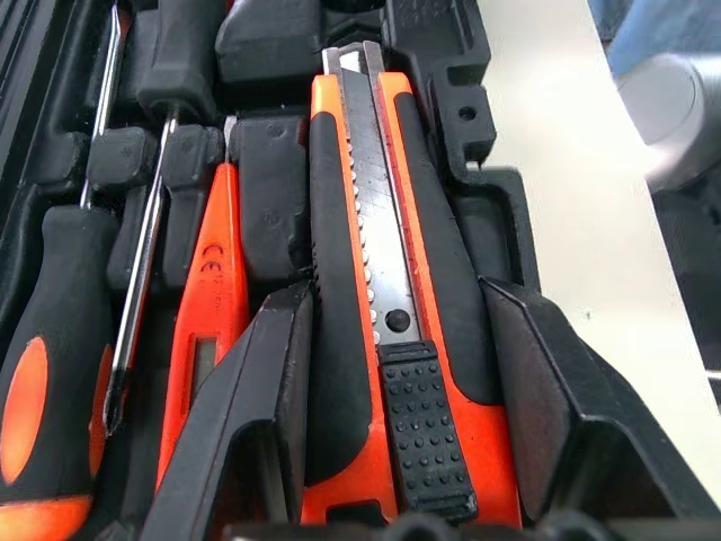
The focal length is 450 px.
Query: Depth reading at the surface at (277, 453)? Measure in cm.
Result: 6.8 cm.
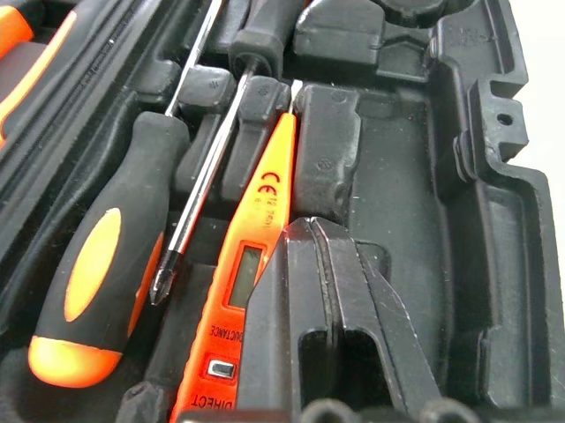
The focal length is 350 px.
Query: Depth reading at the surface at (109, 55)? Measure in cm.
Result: 12.3 cm.
